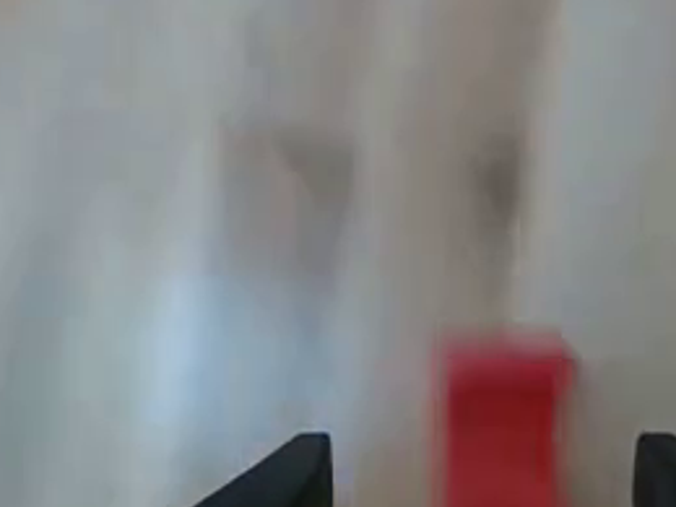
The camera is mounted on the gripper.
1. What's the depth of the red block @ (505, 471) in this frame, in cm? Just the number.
19.3
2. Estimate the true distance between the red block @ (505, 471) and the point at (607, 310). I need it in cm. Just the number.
5.5
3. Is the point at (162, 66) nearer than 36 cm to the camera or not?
yes
